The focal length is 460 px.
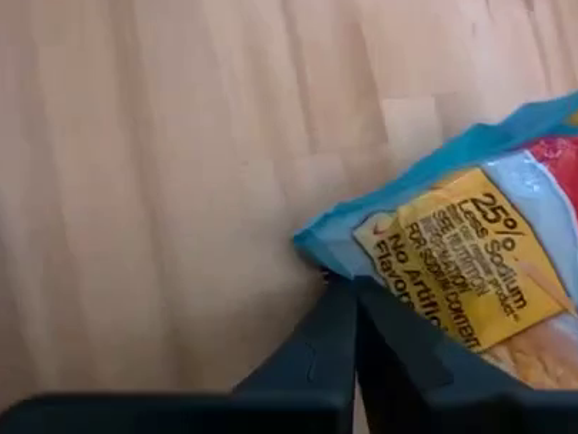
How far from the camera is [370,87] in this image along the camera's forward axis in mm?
123

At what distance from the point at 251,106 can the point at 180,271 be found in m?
0.04

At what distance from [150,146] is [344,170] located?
4.7cm

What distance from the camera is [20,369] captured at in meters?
0.08

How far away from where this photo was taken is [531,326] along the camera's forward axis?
0.09 metres

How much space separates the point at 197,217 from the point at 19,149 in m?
0.03

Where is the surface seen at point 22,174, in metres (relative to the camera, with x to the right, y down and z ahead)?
(-0.045, -0.007, 0.081)

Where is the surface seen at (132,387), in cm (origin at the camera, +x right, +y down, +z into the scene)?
(-2.8, 3.1, 8.4)

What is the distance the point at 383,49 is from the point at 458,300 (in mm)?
72

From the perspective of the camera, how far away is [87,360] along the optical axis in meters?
0.08

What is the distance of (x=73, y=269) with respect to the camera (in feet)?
0.27

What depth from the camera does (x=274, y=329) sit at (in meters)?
0.10

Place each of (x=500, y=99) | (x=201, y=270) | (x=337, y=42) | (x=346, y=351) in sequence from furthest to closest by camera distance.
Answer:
1. (x=500, y=99)
2. (x=337, y=42)
3. (x=201, y=270)
4. (x=346, y=351)

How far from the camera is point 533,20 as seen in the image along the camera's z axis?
0.17m

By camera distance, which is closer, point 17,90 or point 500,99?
point 17,90

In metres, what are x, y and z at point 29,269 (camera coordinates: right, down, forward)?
(-0.043, 0.009, 0.079)

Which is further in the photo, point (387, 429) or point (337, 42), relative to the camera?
point (337, 42)

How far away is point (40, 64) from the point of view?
0.278 ft

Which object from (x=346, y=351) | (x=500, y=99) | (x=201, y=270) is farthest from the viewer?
(x=500, y=99)

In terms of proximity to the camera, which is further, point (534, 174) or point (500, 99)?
point (500, 99)

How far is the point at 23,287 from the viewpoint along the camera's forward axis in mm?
79

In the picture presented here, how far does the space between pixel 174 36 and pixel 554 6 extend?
15.9 cm
